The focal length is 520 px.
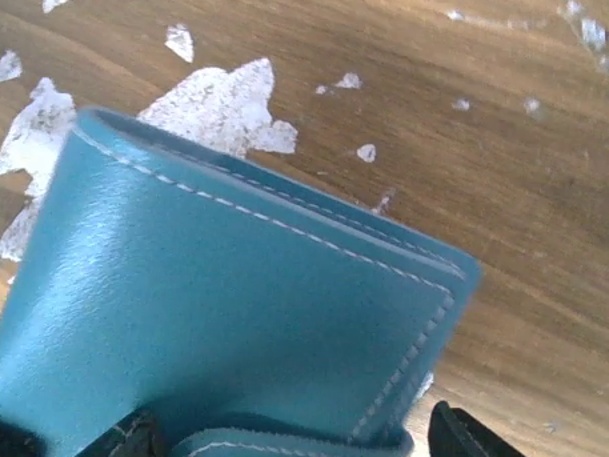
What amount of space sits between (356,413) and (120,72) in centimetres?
11.2

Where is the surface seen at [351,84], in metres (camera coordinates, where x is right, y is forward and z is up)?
(0.011, 0.131, 0.035)

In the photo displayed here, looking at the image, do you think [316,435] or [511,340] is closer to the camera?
[316,435]

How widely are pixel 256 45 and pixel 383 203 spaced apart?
0.170 ft

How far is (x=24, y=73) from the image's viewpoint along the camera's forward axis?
0.506ft

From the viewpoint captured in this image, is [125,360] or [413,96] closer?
[125,360]

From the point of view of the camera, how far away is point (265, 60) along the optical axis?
0.446 ft

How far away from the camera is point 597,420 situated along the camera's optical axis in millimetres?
120

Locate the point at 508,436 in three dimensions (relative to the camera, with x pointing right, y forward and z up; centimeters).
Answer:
(5.0, 12.5, -5.1)

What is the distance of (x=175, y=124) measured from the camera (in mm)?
143

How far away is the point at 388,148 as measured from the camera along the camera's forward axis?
12.9cm

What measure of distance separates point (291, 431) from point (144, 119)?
96 millimetres

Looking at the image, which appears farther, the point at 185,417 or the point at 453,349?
the point at 453,349

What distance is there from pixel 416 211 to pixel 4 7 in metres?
0.13

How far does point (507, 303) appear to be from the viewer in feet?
0.41

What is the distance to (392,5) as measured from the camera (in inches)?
5.03

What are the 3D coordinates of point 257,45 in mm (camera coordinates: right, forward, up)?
(-12, 136, 47)

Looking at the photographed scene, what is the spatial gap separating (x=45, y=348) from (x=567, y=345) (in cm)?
11.1

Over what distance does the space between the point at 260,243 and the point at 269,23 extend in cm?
7.7

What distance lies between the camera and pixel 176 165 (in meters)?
0.07

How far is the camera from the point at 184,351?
8.4 centimetres
